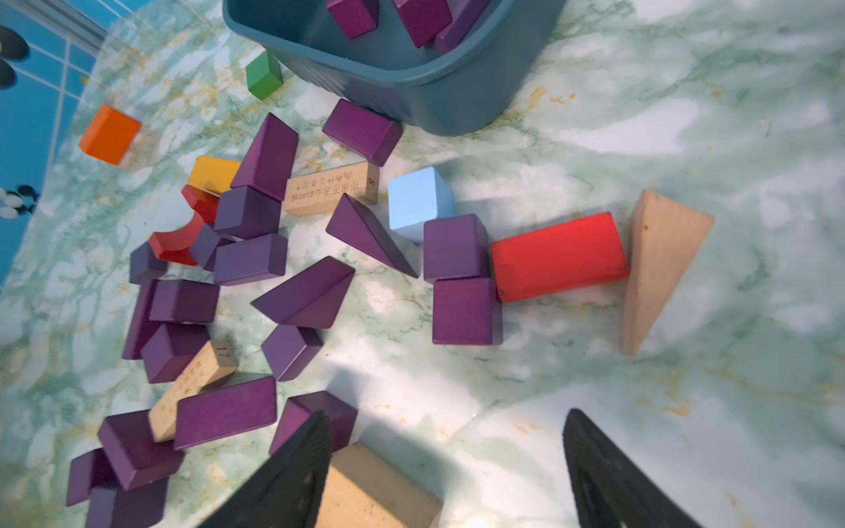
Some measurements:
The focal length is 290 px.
To switch this shot from landscape to portrait, suppose you rotate it a quarter turn to the left, counterclockwise. Would the light-blue cube at pixel column 420, row 201 then sit below or above the red arch? above
After a horizontal flip (left swapped with right), which half of the image would the red bar be in, right or left? left
Filling the blank in 'the light-blue cube at pixel column 420, row 201 is to the ___ of the red bar', which word makes it false, right or left? right
Flicking between left and right images of a stereo camera here, which would appear to jump less: the tan wedge or the red arch? the red arch
Suppose the image is cut down the middle and the two halves trade places. Would the tan wedge then sit in the right-hand half? no
If a robot sorting these two by position mixed up its rule and ordered them left-to-right instead of right-to-left, which comes first, the red arch or the tan wedge? the red arch
